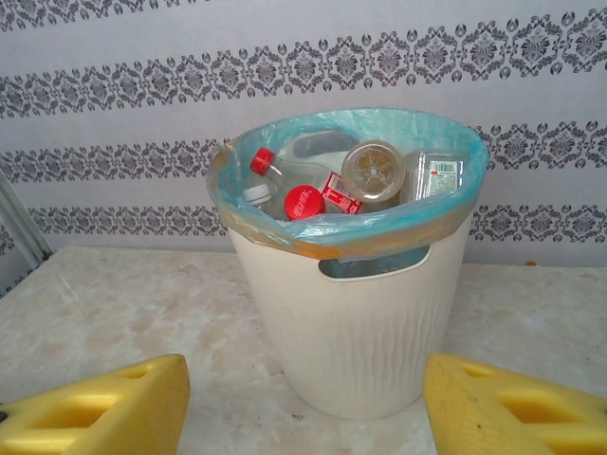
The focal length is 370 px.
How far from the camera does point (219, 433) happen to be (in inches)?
17.90

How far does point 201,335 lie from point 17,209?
1.856 feet

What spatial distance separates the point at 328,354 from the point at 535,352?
31.2cm

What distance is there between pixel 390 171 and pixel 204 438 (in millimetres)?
385

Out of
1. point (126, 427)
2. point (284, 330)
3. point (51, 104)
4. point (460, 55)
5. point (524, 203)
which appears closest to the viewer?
point (126, 427)

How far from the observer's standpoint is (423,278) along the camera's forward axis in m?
0.313

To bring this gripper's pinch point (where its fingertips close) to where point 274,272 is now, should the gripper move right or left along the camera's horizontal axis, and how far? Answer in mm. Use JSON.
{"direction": "left", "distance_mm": 25}

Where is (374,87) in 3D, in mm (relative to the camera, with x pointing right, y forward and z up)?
(101, 534, 207)

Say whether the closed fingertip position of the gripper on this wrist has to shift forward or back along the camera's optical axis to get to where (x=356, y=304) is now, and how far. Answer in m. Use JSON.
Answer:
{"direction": "forward", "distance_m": 0.221}

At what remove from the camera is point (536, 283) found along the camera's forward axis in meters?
0.585

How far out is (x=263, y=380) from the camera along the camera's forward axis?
1.670 feet

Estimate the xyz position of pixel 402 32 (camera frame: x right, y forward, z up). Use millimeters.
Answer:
(130, 487, 262)

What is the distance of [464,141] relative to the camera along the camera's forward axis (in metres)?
0.369

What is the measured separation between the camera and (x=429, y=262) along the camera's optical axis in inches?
11.93

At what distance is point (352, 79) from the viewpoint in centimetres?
53.4

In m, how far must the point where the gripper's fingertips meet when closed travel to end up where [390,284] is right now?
0.222

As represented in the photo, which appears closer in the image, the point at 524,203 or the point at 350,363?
the point at 350,363

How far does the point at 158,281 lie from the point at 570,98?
72.5 centimetres

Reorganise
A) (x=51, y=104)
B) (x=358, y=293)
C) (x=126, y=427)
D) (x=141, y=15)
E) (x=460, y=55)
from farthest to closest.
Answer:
(x=51, y=104)
(x=141, y=15)
(x=460, y=55)
(x=358, y=293)
(x=126, y=427)

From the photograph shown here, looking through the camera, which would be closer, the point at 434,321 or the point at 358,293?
the point at 358,293

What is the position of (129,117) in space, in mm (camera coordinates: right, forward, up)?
(-303, 644, 199)

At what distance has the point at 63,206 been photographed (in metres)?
0.800

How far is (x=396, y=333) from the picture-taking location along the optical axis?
1.142ft

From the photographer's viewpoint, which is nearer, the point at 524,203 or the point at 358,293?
the point at 358,293

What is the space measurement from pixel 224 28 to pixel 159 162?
0.271 meters

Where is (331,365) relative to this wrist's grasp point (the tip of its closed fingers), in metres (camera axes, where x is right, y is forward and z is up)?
(0.027, 0.281, -0.099)

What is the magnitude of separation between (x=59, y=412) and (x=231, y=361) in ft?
1.646
